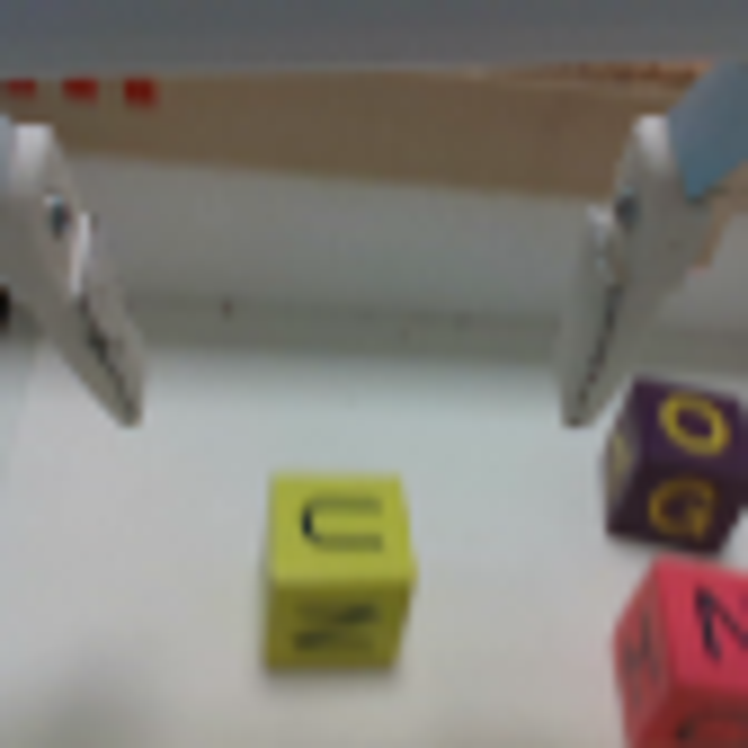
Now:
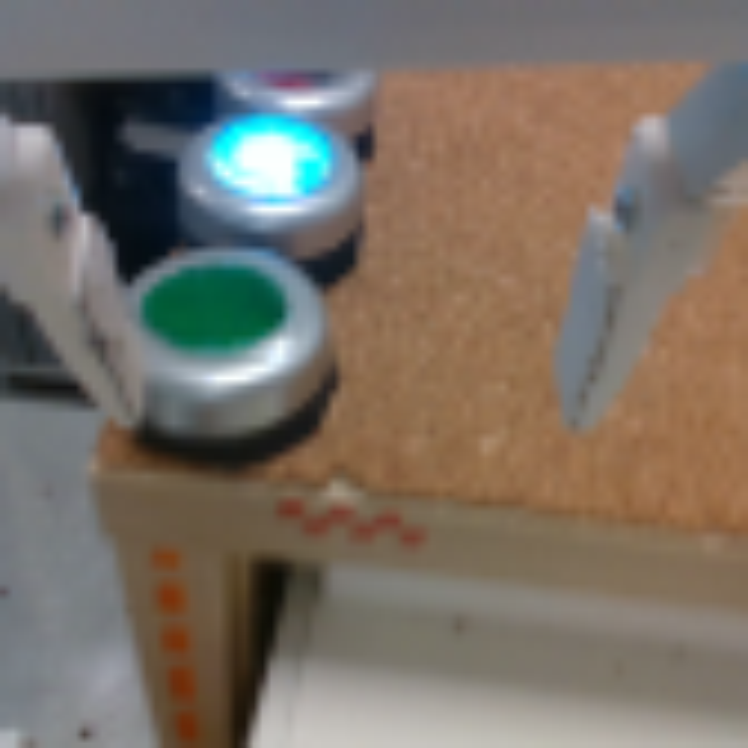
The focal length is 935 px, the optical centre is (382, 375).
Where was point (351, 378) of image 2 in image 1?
out of view
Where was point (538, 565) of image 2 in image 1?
[294, 139]
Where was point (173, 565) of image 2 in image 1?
out of view
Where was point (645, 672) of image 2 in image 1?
[429, 343]
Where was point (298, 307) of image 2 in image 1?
out of view
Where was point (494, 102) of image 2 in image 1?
out of view
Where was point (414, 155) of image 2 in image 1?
out of view
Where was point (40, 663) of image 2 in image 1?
out of view
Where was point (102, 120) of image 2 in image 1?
out of view
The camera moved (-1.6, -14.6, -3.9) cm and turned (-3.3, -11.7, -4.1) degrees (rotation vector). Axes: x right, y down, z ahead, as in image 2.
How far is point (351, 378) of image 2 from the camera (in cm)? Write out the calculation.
Match in image 1: out of view, so can't triangulate
Depth by eye ≈ 32.3 cm
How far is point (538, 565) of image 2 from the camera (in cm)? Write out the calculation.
Match in image 1: (294, 139)
Lens distortion: small
Without the rotation = (294, 139) rotated by (3.3, 11.7, 4.1) degrees = (505, 81)
Disparity in y = 81 - 565 = -484 px
Pixels from centre = 81 - 375 = -294 px
Depth = (focal length * move down - pixels from centre * move ahead) / disparity = (935 * (-14.6) - (-294) * (-3.9)) / (-484) = (-13651 - 1146.6) / (-484) = -14797.6 / (-484) = 30.6 cm
